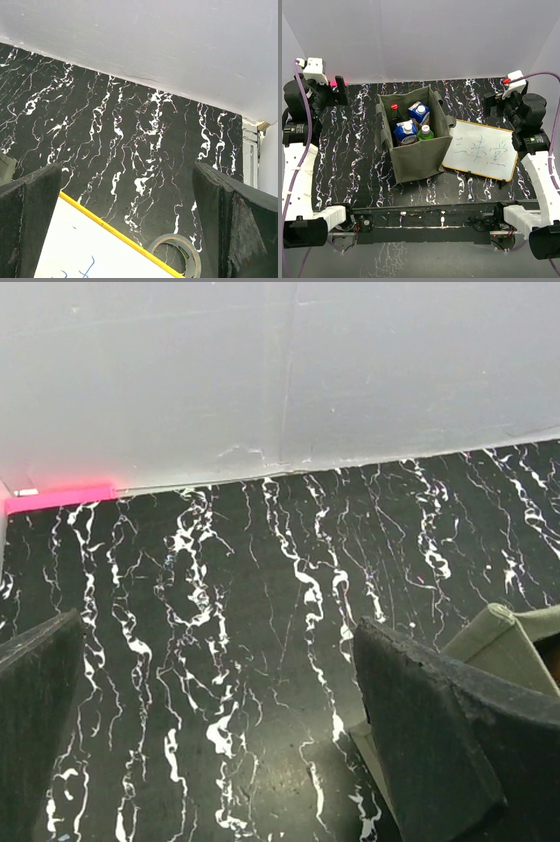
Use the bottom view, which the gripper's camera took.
* **the bag at column 510, row 630 approach depth from the jaw tips (centimetres):** 3.8
* **fingertip-to-bag at column 510, row 630 lateral offset (centimetres; positive means right):** +14.3
